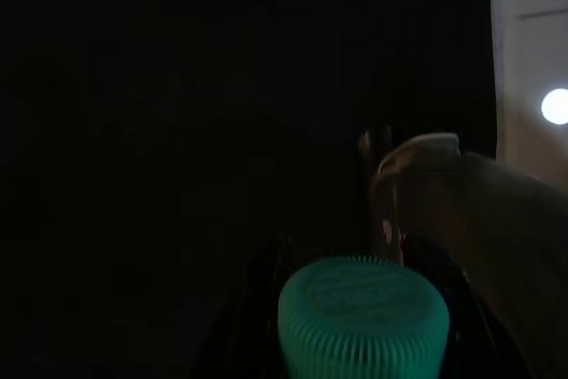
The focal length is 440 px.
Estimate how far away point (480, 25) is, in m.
0.565
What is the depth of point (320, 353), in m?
0.065
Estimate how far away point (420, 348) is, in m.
0.065
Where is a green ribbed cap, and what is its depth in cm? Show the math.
Position in the image: (363, 322)
Opposite edges: (280, 340), (445, 340)
Apparent size = 445 - 280 = 165 px
Real size ≈ 2.6 cm
Distance = focal length × real size / apparent size = 440 × 2.6 / 165 = 6.9 cm
